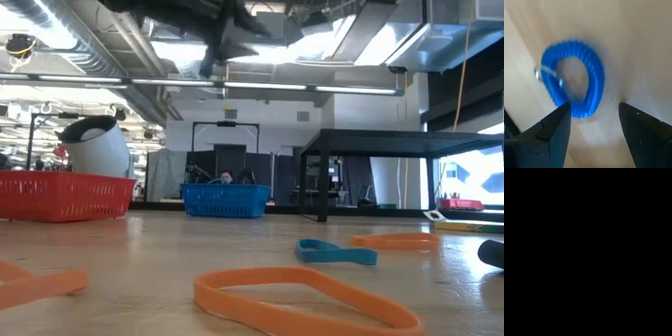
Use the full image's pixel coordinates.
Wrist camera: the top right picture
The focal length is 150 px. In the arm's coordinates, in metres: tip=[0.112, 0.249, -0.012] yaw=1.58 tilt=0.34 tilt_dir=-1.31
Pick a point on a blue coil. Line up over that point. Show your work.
Blue coil: pixel (575, 77)
Going straight down, the gripper lands at: (598, 108)
Offset right in the image ≈ -0.018 m
Offset up in the image ≈ 0.022 m
Image right, in the arm's axes = (cos(yaw), sin(yaw)) = (cos(1.58), sin(1.58)) = (-0.009, 1.000)
Image up, in the arm's axes = (-sin(yaw), cos(yaw)) = (-1.000, -0.009)
Move = offset right × image right + offset up × image up = -0.018 × (-0.009, 1.000) + 0.022 × (-1.000, -0.009) = (-0.022, -0.018) m
Target = tip + move = (0.112, 0.249) + (-0.022, -0.018) = (0.090, 0.231) m
Distance to move = √((-0.022)² + (-0.018)²) = 0.028 m
Already lined up (within 0.02 m)? 0.028 ≥ 0.02, so no
